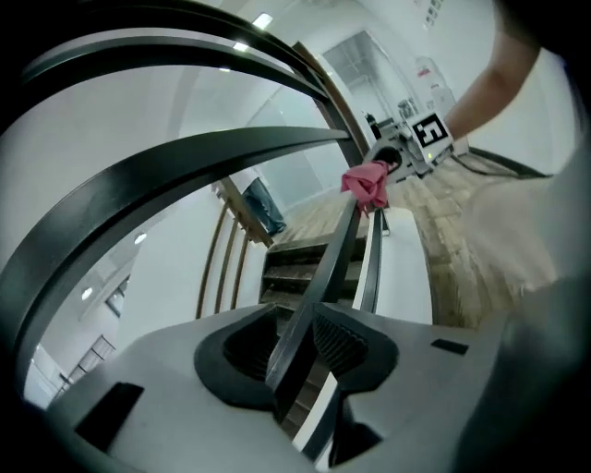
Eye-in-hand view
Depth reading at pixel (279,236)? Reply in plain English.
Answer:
The camera sees pixel (279,236) at a depth of 2.04 m.
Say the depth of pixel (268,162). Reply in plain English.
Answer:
The scene depth at pixel (268,162) is 3.24 m.
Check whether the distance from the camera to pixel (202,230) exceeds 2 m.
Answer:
Nope
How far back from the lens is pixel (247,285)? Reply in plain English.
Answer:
The camera's distance to pixel (247,285) comes out to 1.57 m.
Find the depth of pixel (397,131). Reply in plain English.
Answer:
The estimated depth of pixel (397,131) from the camera is 0.20 m.
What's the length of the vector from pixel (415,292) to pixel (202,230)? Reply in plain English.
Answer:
The segment joining pixel (415,292) and pixel (202,230) has a length of 1.76 m.
